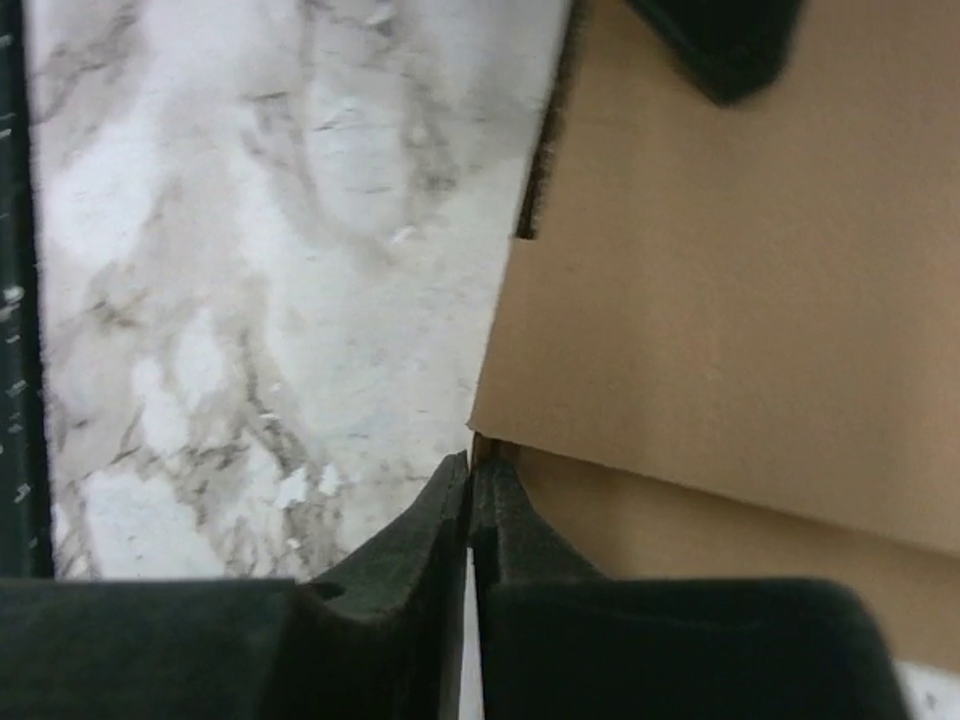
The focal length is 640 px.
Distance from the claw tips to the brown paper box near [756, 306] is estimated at 7 centimeters.
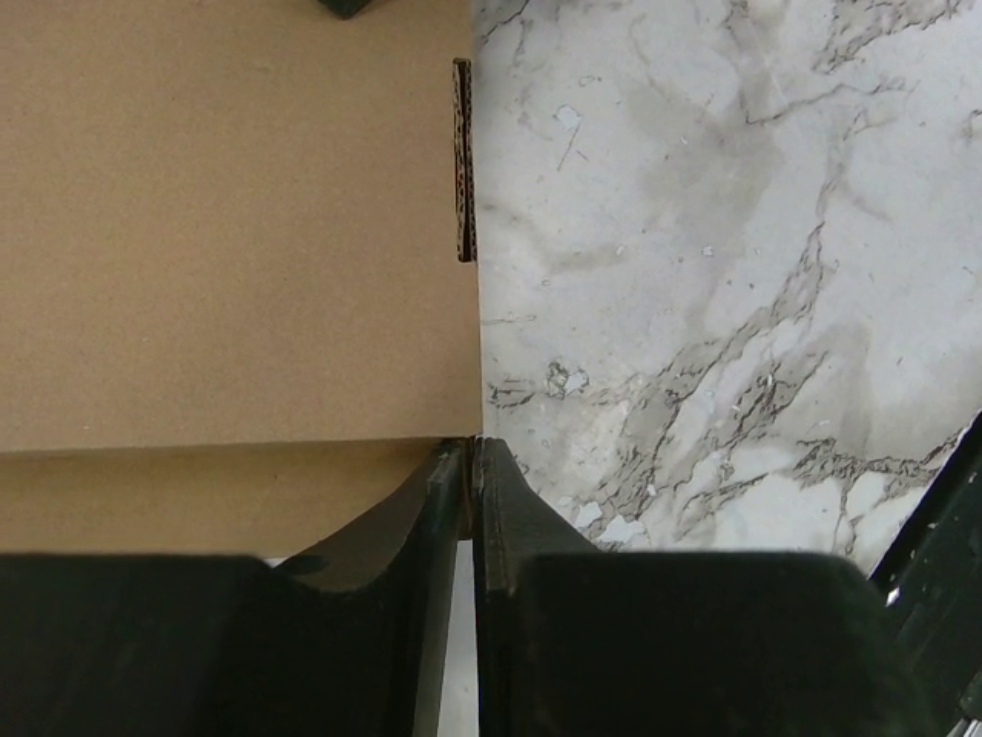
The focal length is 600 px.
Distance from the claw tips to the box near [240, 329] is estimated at 6 centimeters.
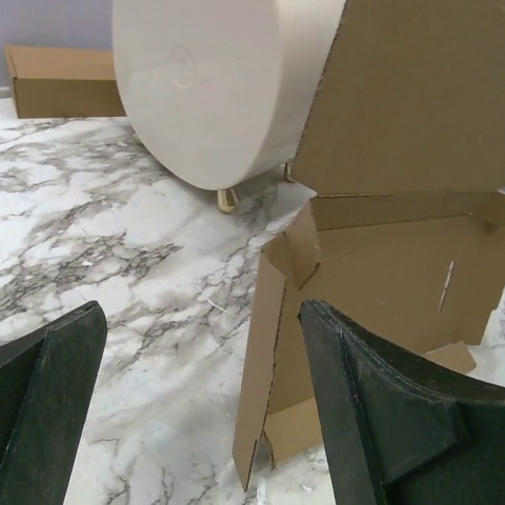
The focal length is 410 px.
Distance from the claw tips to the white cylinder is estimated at 27 centimeters.
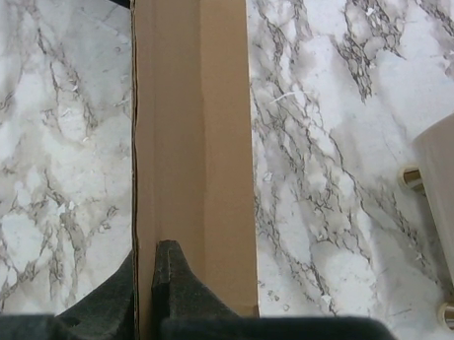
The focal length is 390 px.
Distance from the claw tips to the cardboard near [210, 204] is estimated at 7 centimeters.
